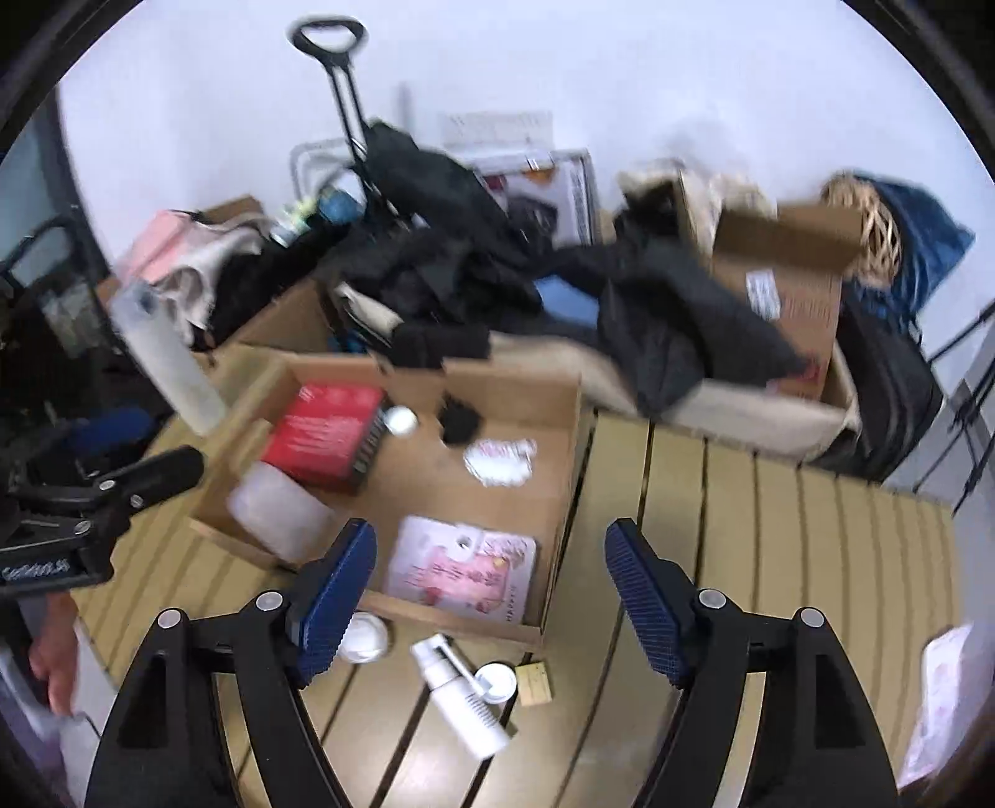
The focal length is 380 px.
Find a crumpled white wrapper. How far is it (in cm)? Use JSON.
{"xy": [501, 460], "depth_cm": 34.0}
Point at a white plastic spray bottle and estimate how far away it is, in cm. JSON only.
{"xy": [464, 697], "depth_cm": 19.9}
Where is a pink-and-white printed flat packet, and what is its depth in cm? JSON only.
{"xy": [464, 569], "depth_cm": 26.0}
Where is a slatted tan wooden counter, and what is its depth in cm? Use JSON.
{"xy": [777, 529], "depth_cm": 26.6}
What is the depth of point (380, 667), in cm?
23.3
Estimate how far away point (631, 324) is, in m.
0.346
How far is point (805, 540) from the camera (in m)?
0.251
